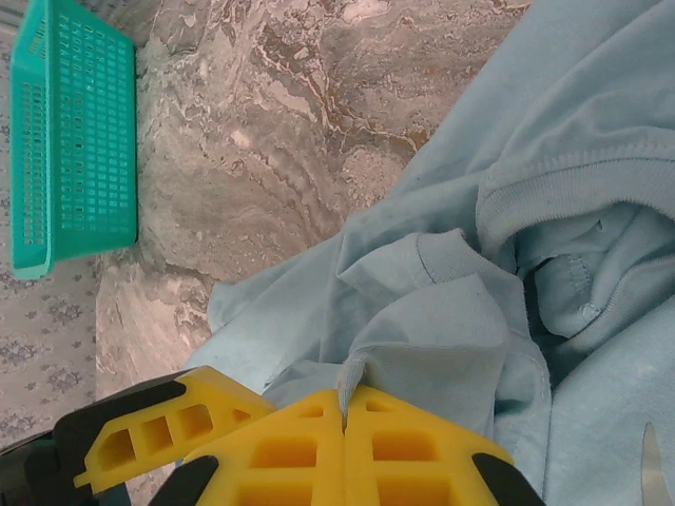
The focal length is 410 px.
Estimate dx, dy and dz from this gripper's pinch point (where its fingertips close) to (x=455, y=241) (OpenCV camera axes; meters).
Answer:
(0.043, -0.040, 0.063)

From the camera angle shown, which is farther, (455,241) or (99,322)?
(99,322)

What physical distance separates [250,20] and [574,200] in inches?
13.11

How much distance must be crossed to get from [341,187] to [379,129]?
0.153 ft

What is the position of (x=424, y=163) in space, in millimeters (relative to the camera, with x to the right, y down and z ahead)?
(42, -44, 201)

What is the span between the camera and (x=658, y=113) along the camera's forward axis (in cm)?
12.5

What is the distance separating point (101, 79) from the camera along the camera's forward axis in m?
0.502

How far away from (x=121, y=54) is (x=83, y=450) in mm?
550

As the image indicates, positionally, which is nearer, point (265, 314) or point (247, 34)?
point (265, 314)

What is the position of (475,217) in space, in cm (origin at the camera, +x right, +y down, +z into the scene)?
(5.7, -1.5, 17.3)

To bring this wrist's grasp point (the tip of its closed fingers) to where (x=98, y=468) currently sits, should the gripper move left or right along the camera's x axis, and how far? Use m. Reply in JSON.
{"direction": "left", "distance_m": 0.077}

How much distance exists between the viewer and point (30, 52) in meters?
0.609

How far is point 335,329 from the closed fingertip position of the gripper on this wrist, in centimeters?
13.7

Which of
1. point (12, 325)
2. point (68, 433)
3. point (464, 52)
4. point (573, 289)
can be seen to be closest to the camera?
point (68, 433)

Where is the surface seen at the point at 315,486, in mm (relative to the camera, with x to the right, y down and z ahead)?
(-3, 32, 57)

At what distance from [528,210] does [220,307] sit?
11.38 inches

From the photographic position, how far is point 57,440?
0.127 meters

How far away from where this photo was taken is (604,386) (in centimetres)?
13.5

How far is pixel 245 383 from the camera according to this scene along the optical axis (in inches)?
13.11

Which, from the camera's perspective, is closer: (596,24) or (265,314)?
(596,24)

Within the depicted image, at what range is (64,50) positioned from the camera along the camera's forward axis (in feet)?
1.527

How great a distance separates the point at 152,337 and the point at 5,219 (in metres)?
0.358

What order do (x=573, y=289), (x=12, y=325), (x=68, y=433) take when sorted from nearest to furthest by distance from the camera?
(x=68, y=433), (x=573, y=289), (x=12, y=325)

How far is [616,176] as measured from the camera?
4.96 inches

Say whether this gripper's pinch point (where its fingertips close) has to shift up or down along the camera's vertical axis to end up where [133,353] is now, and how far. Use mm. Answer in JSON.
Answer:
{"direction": "down", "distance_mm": 100}

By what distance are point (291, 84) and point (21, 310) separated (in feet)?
2.027

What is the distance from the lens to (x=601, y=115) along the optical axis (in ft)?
0.429
